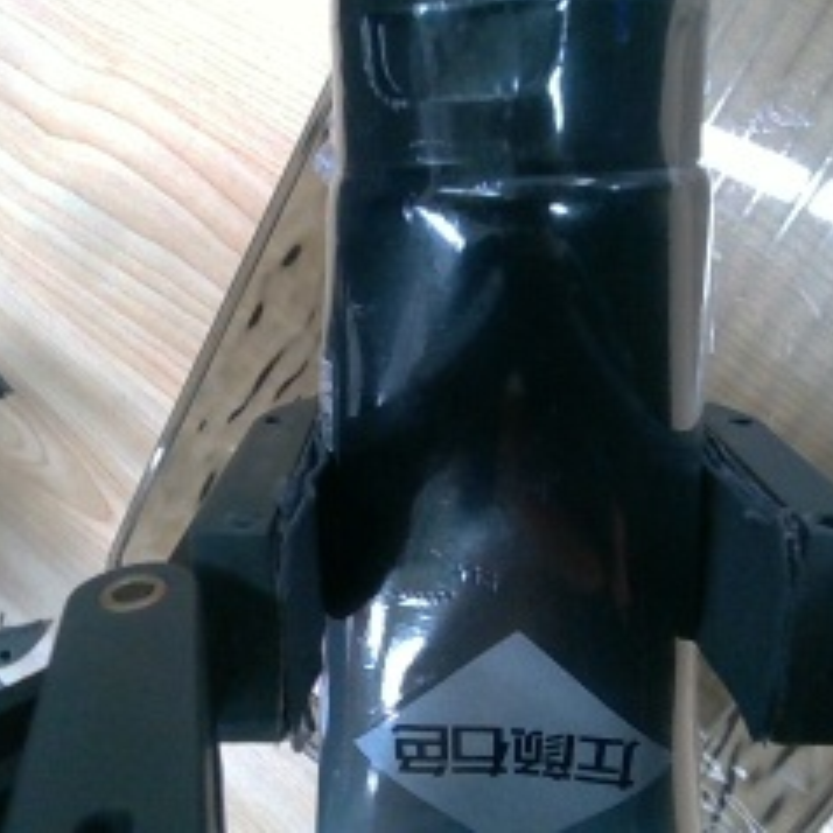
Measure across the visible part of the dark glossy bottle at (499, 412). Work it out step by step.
True size ≈ 3.9 cm
Edge pixels: (327, 406), (694, 419)
Size in pixels = sqrt((694 - 327)^2 + (419 - 406)^2) = 367 px
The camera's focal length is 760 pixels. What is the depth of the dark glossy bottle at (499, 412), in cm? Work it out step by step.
Depth = focal length * true size / size in pixels = 760 * 3.9 / 367 = 8.1 cm
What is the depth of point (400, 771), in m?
0.082
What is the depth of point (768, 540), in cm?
7.4
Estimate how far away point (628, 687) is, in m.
0.080
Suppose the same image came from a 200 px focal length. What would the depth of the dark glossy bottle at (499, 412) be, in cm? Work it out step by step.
Depth = focal length * true size / size in pixels = 200 * 3.9 / 367 = 2.1 cm
